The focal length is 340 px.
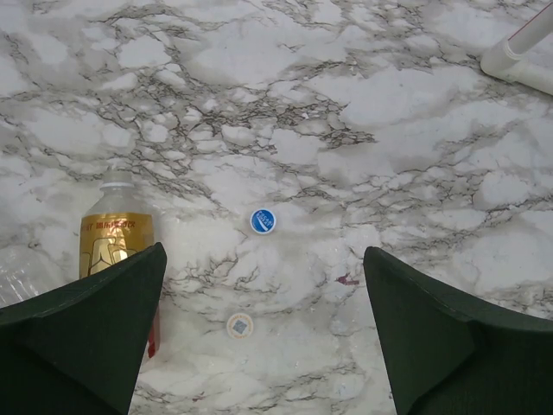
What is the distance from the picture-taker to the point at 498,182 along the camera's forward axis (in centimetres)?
42.2

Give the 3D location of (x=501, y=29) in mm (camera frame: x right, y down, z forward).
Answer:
(297, -243, 448)

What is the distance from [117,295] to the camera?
106mm

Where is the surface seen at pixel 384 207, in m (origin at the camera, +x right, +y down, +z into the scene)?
(0.125, -0.006, 0.403)

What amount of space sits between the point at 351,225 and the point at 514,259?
0.211 metres

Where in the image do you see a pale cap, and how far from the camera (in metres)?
[240,326], 0.371 metres

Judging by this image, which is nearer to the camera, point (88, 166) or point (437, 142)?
point (88, 166)

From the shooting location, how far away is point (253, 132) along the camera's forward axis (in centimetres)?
39.6

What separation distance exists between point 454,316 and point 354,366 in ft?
1.116

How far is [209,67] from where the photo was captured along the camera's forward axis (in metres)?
0.400

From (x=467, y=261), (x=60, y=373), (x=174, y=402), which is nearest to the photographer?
(x=60, y=373)

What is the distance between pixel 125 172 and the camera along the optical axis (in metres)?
0.376

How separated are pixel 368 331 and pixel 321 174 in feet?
0.618

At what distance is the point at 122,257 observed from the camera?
0.305 m

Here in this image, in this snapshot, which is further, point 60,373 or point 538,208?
point 538,208

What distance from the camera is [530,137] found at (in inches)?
17.10

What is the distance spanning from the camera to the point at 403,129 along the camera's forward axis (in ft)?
1.368

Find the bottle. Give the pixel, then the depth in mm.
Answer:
(111, 232), 306 mm

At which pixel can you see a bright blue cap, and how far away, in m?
[263,221], 0.371 m

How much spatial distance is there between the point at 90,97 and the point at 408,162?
14.96 inches
